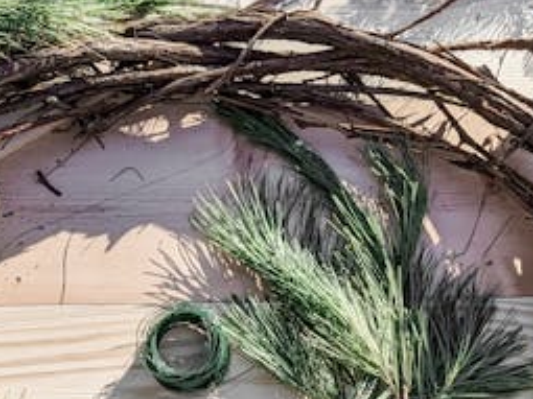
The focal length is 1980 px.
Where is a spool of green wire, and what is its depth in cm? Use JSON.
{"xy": [210, 347], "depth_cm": 152.9}
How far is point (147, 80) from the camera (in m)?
1.52
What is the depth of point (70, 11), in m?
1.50
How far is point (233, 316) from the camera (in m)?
1.53
